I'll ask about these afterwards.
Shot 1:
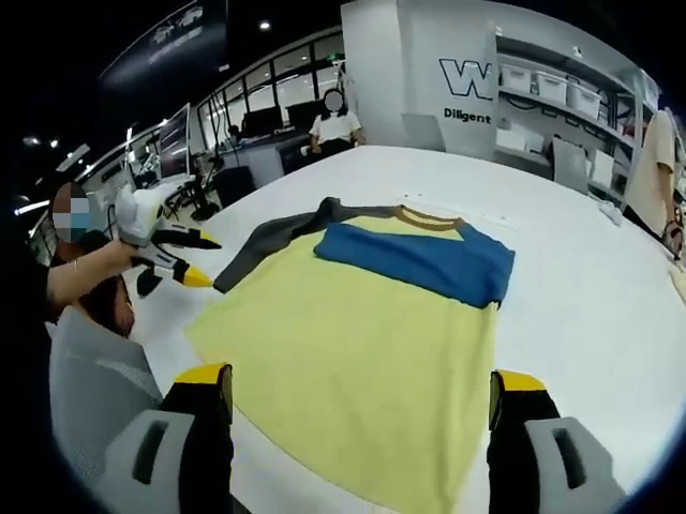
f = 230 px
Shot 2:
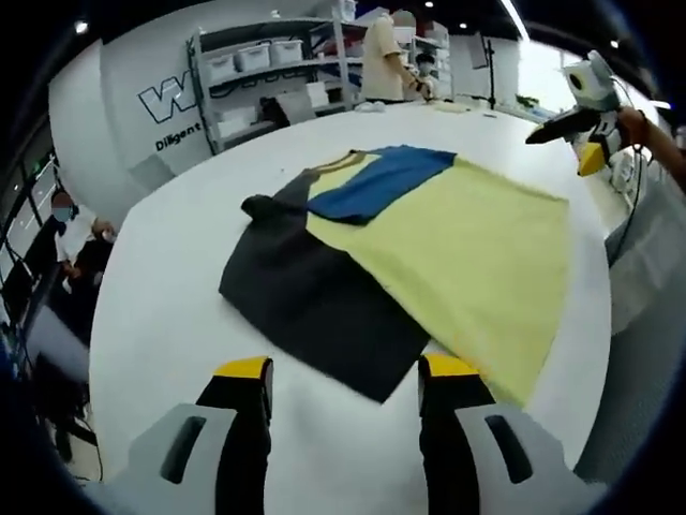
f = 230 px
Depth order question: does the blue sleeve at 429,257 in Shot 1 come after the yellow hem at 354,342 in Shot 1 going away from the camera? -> yes
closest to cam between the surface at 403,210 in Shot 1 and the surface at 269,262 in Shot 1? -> surface at 269,262 in Shot 1
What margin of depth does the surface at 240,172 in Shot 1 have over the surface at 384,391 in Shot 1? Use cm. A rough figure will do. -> 196
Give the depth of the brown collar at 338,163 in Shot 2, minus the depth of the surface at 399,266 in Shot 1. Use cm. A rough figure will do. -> 10
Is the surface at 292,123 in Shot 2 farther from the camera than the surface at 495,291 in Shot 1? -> yes
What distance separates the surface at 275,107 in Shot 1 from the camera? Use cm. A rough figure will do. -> 229
